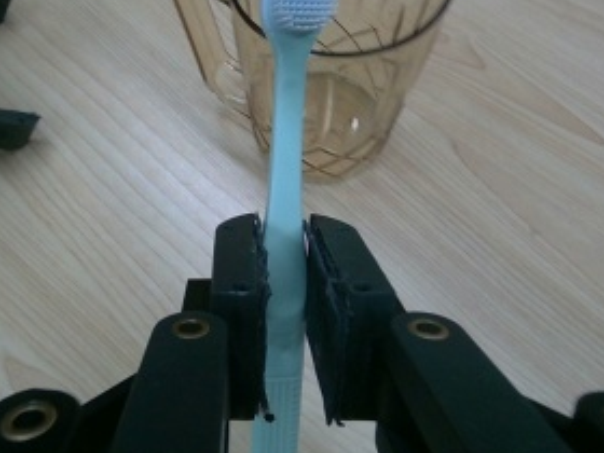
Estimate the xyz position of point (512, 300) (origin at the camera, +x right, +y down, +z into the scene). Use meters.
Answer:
(0.094, 0.034, 0.225)

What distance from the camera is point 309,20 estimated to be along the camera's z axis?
0.097 meters

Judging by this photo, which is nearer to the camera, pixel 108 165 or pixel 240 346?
pixel 240 346

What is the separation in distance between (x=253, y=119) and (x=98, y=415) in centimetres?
17.6

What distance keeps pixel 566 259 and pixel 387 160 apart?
0.094 meters

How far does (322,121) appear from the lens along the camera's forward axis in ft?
0.606

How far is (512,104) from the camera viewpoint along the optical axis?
0.262m

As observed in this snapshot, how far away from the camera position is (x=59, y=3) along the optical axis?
0.277 metres

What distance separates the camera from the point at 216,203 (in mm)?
237

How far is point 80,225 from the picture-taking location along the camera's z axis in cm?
22.9

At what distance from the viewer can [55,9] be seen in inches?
10.85

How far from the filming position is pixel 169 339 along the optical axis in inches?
2.64

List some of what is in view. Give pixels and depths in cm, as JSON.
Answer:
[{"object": "amber cup", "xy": [348, 63], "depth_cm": 14.9}, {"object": "light blue toothbrush", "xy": [287, 128], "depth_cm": 10.2}]

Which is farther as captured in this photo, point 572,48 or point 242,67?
point 572,48

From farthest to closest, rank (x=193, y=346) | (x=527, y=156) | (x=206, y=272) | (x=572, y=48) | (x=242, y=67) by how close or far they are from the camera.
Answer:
1. (x=572, y=48)
2. (x=527, y=156)
3. (x=206, y=272)
4. (x=242, y=67)
5. (x=193, y=346)

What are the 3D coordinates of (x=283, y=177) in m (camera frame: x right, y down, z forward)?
(-0.004, -0.010, 0.100)

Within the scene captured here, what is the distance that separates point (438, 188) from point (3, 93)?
0.250 metres

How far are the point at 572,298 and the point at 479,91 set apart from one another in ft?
0.375
